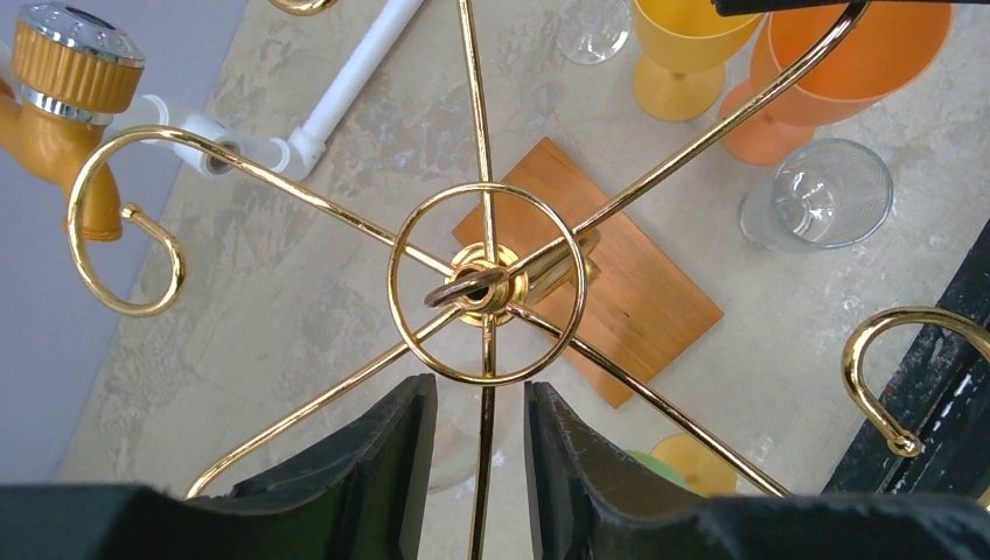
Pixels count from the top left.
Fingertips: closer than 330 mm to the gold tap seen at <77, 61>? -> Yes
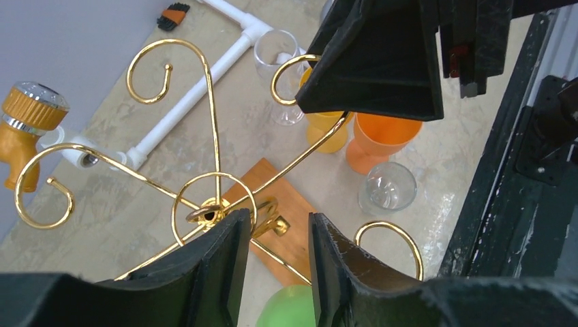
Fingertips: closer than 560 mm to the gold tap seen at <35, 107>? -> Yes
